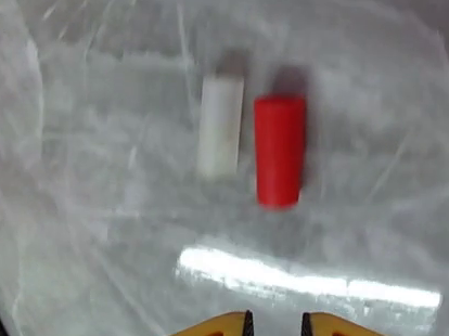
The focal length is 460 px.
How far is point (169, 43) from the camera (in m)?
0.182
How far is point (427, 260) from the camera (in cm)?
15.8
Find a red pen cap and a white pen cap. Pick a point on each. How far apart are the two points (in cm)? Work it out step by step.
Red pen cap: pixel (280, 151), depth ≈ 15.7 cm
White pen cap: pixel (221, 126), depth ≈ 16.8 cm
Offset across the image ≈ 2.3 cm
Depth offset = 16.8 − 15.7 = 1.1 cm
Distance = √(offset across the image² + depth offset²) = √(2.3² + 1.1²) = 2.5 cm
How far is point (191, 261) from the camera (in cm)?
19.8
